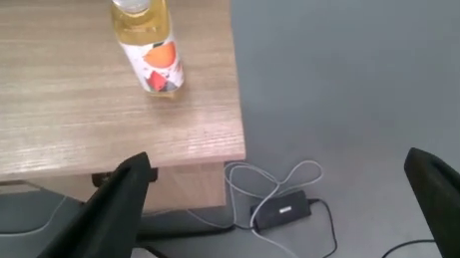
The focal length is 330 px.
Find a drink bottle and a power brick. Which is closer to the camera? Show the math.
Drink bottle: at (149, 45), depth ≈ 34.8 cm
Power brick: at (283, 208), depth ≈ 117.4 cm
Comparison: 34.8 < 117.4
Closer: drink bottle
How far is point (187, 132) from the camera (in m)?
0.468
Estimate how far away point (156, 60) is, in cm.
37.9
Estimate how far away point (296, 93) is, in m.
1.345
